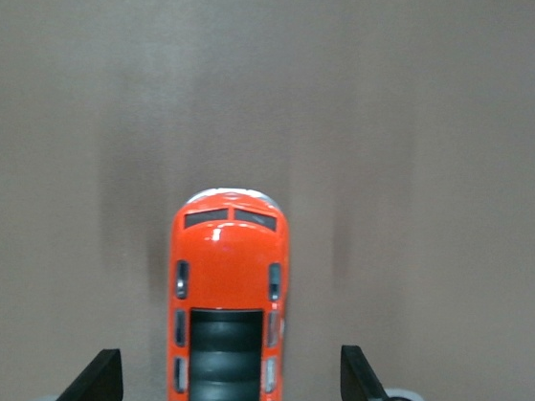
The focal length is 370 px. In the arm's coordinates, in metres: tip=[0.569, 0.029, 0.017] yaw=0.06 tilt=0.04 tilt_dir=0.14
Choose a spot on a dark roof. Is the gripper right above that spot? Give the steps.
Dark roof: at (225, 374)
Where the gripper would land: (233, 354)
Gap right in the picture: about -0.003 m
Gap up in the picture: about 0.008 m (as if seen from straight overhead; perspective puts the point's pixel below the landing spot)
Picture right, in the arm's axes = (cos(yaw), sin(yaw)) = (cos(0.06), sin(0.06)) = (0.998, 0.060)
Picture up, in the arm's axes = (-sin(yaw), cos(yaw)) = (-0.060, 0.998)
Move = gap right * picture right + gap up * picture up = -0.003 * (0.998, 0.060) + 0.008 * (-0.060, 0.998) = (-0.003, 0.008) m
Target = tip + move = (0.569, 0.029) + (-0.003, 0.008) = (0.566, 0.037) m
Distance to move = sqrt((-0.003)^2 + 0.008^2) = 0.009 m
Lined up (within 0.02 m)? 0.009 < 0.02, so yes
